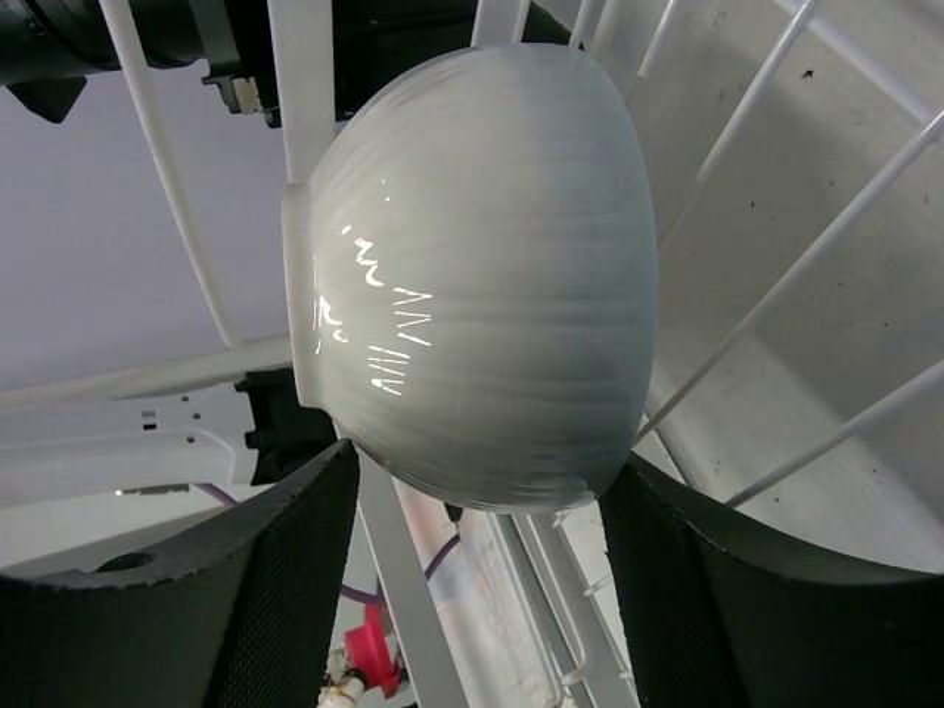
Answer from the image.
Question: How far should the jaws open to grab the plain white bowl at pixel (472,251)? (Unit: centimetres) A rough figure will do.
Answer: About 8 centimetres.

